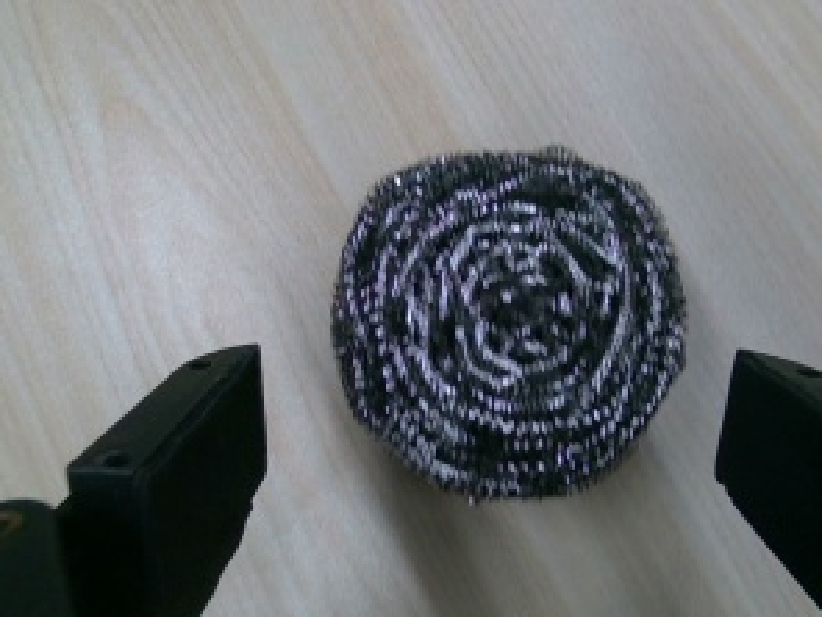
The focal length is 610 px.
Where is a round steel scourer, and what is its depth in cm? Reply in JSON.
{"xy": [509, 312], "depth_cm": 9.8}
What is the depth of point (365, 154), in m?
0.135
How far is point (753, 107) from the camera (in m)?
0.129
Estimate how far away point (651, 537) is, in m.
0.125
